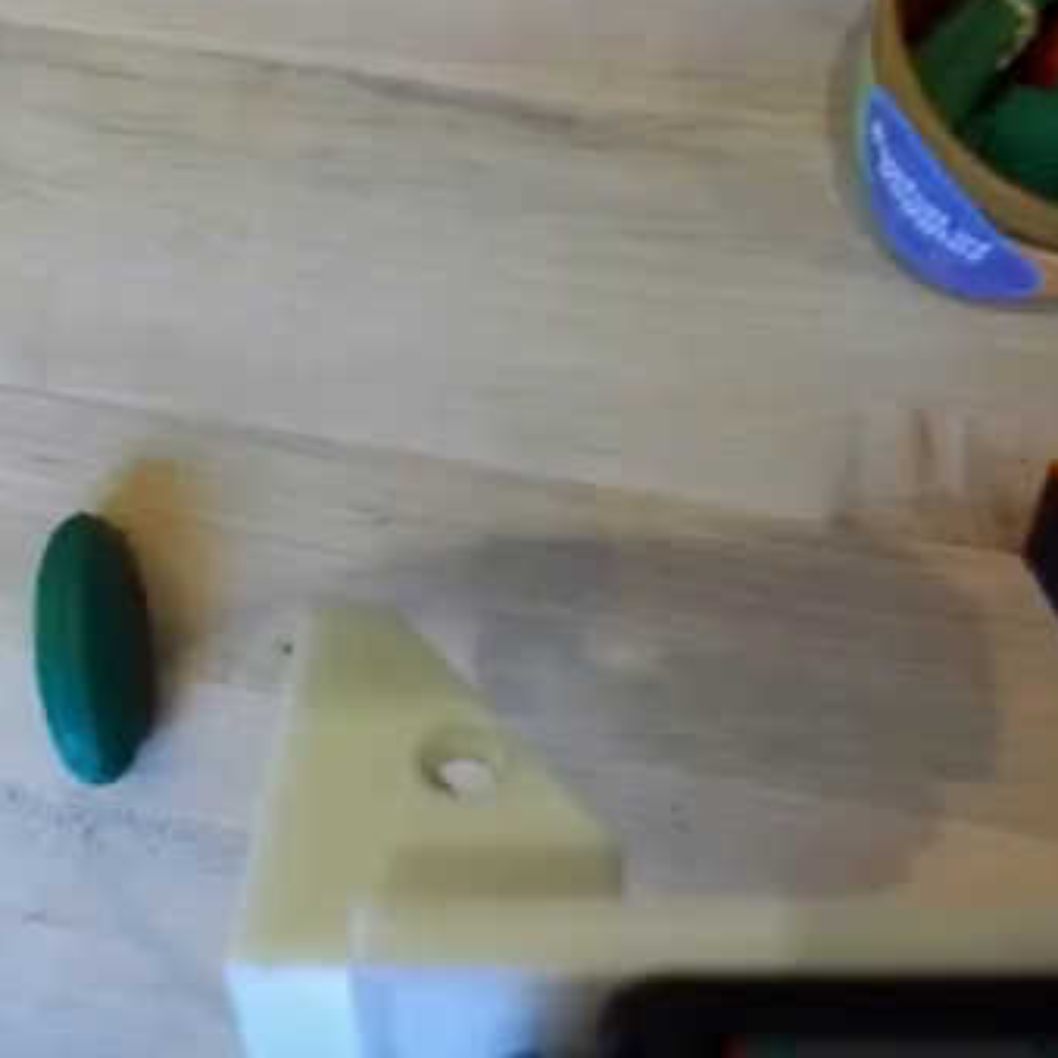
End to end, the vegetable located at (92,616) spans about 0.09 metres.
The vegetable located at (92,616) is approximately 0.04 metres in width.
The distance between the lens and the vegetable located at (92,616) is 0.37 metres.
